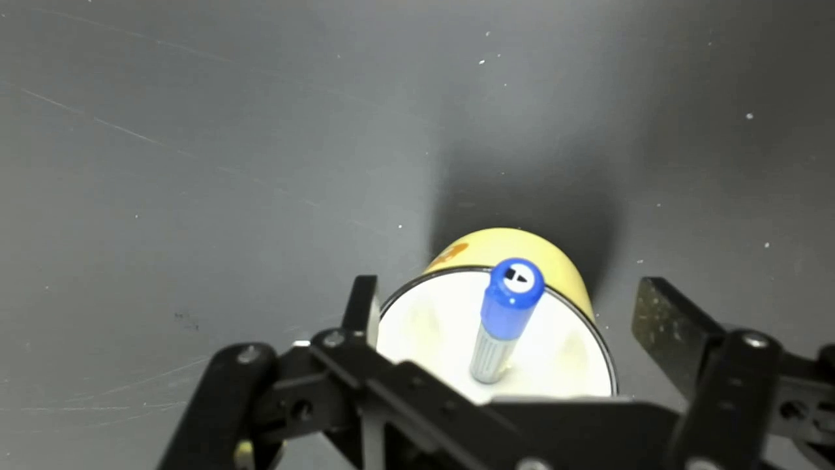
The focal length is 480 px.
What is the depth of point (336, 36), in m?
0.25
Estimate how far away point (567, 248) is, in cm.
24.6
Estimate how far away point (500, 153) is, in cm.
24.2
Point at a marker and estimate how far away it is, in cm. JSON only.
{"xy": [508, 306], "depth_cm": 14.6}
